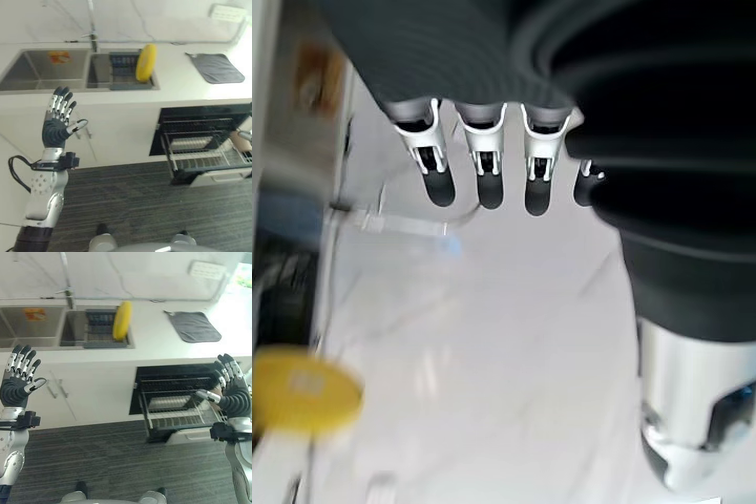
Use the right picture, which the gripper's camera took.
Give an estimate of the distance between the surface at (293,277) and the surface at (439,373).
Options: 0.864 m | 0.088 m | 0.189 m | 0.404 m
0.404 m

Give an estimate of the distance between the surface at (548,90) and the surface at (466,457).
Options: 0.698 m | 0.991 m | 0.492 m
0.991 m

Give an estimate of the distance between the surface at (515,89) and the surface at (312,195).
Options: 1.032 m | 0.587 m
0.587 m

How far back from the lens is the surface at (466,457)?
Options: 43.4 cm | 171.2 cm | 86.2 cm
86.2 cm

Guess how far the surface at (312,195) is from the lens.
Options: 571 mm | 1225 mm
571 mm

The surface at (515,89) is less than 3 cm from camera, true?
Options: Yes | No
No

